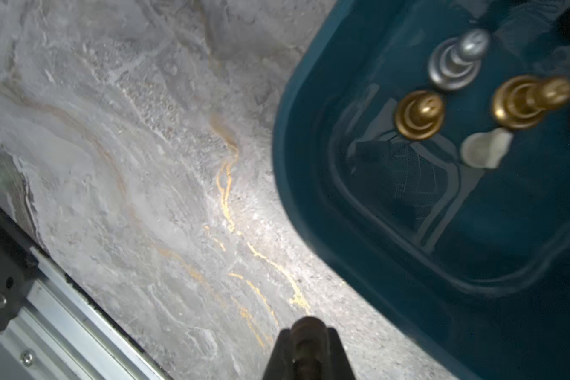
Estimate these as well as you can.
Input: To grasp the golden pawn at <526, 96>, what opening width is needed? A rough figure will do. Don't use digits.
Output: two centimetres
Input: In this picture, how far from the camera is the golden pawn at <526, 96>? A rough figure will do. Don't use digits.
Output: thirteen centimetres
